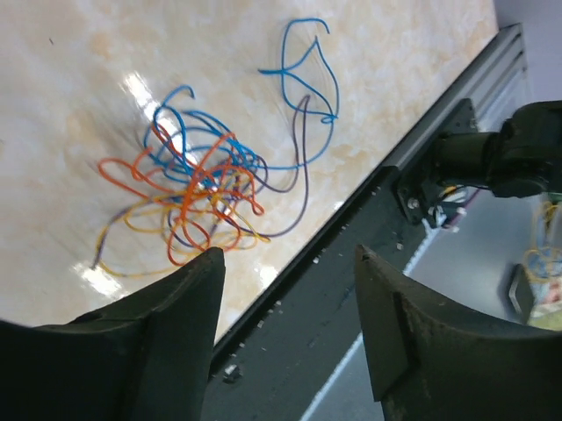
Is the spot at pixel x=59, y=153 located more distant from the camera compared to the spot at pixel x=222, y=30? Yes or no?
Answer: no
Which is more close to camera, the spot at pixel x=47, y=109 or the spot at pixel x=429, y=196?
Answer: the spot at pixel x=47, y=109
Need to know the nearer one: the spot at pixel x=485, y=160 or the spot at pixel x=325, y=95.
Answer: the spot at pixel x=325, y=95
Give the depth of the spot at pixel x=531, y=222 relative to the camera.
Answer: 693 millimeters
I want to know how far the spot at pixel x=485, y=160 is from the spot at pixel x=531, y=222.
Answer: 439 millimeters
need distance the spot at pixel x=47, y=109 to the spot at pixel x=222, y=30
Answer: 125 millimeters
